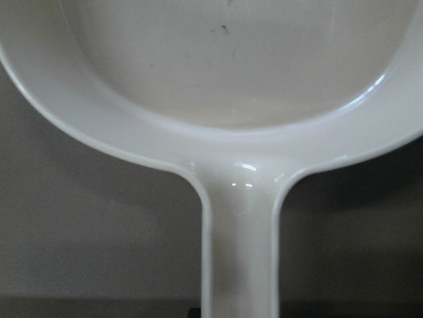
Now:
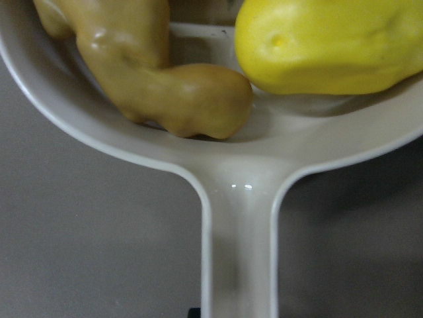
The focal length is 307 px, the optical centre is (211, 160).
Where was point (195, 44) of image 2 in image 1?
out of view
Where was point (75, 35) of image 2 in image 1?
out of view
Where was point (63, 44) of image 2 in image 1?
out of view
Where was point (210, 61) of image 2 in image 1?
out of view
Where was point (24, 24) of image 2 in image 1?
out of view
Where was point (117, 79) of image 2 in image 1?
out of view
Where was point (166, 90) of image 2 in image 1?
out of view
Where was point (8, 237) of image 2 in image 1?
out of view
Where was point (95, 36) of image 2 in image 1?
out of view
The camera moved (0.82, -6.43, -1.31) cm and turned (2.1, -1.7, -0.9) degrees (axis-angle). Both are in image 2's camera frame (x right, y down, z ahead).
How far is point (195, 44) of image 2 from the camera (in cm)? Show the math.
In image 1: out of view, so can't triangulate
Estimated depth ≈ 17.3 cm
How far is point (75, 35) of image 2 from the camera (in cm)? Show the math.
In image 1: out of view, so can't triangulate
Estimated depth ≈ 15.5 cm
